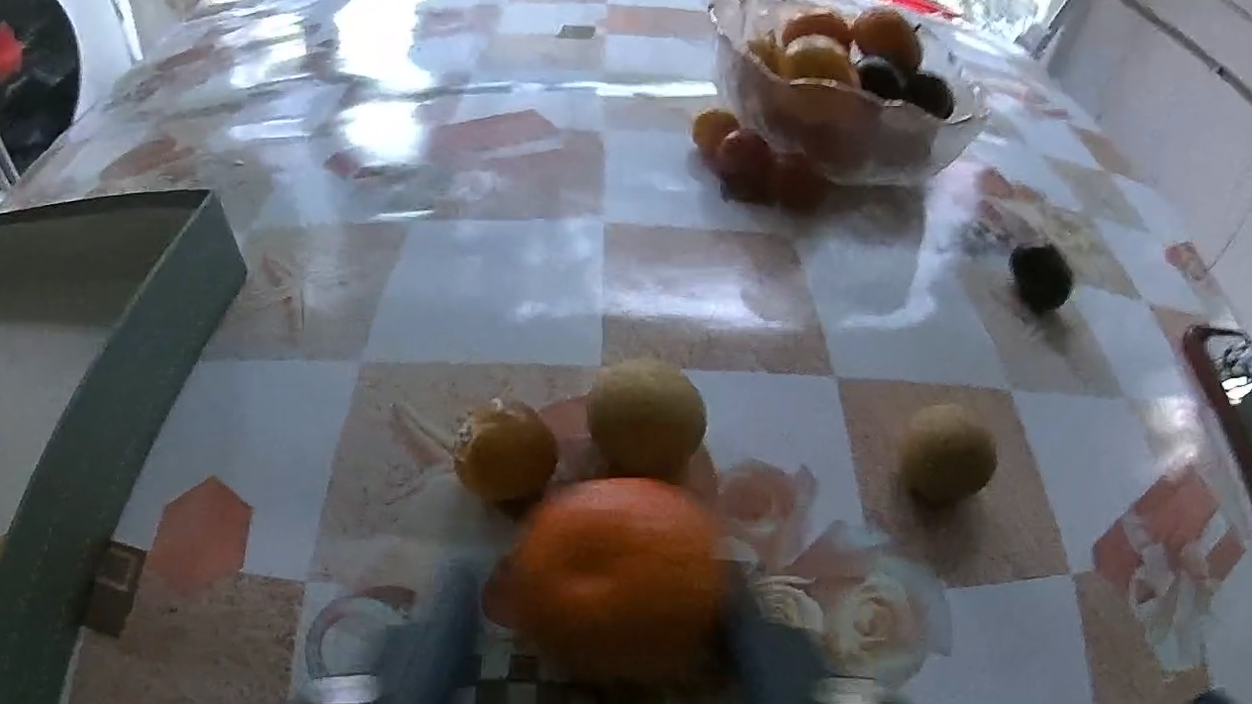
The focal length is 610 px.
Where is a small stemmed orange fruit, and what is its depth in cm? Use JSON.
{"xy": [506, 451], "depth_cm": 12.7}
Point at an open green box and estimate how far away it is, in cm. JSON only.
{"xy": [88, 435], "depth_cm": 11.2}
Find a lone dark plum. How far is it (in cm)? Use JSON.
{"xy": [1041, 276], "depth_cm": 17.9}
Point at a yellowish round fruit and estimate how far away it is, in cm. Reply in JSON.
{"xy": [647, 418], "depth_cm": 13.1}
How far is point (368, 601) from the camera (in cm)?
12.5
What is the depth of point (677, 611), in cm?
10.0
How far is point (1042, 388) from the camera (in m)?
0.17
